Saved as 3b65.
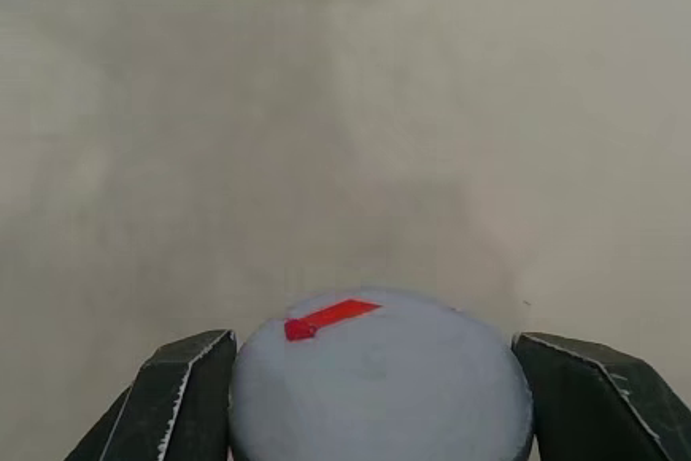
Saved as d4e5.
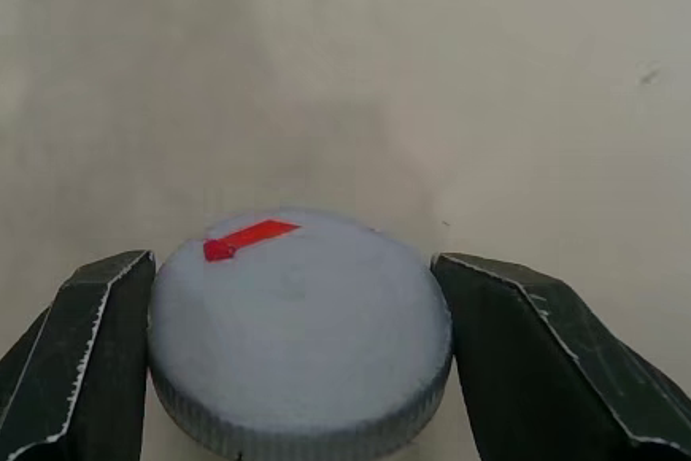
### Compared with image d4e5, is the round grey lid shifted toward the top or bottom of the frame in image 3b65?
Bottom

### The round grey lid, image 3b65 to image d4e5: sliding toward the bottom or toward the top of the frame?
Toward the top

